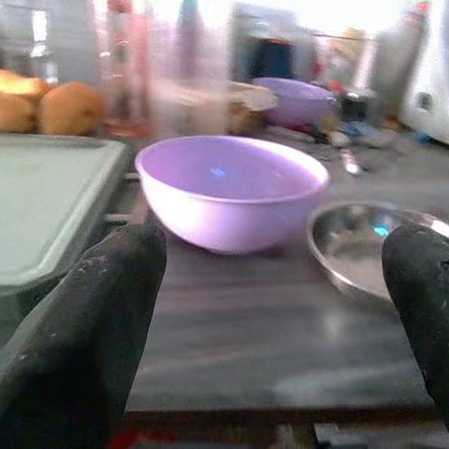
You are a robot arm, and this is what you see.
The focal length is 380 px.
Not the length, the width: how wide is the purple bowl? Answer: Approximately 4.6 in.
